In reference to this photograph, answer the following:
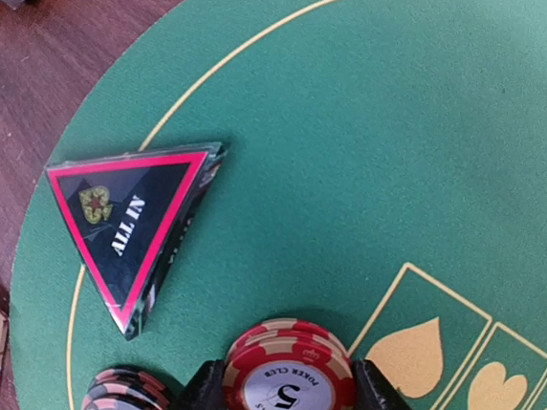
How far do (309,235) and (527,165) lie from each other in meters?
0.090

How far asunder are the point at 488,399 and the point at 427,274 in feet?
0.201

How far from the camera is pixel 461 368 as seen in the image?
92 mm

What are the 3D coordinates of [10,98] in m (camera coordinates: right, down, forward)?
(-0.126, -0.051, 0.115)

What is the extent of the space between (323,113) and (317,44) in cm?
2.7

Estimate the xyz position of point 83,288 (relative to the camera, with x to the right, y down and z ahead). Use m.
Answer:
(-0.069, 0.030, 0.102)

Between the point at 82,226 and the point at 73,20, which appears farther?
the point at 73,20

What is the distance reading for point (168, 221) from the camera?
0.301ft

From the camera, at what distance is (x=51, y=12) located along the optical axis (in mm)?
118

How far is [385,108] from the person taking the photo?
10.2 centimetres

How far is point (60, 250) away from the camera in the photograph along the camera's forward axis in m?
0.104

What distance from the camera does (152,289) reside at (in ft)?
0.305

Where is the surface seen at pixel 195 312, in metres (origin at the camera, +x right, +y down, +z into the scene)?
(-0.025, 0.035, 0.099)

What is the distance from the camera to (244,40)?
10.7 centimetres

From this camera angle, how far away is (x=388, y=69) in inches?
4.07

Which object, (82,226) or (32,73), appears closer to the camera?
(82,226)

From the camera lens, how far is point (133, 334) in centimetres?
9.3

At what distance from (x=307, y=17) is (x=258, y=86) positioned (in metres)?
0.035

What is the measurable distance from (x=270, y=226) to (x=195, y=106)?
4.8 centimetres

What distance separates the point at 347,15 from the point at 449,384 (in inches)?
5.56
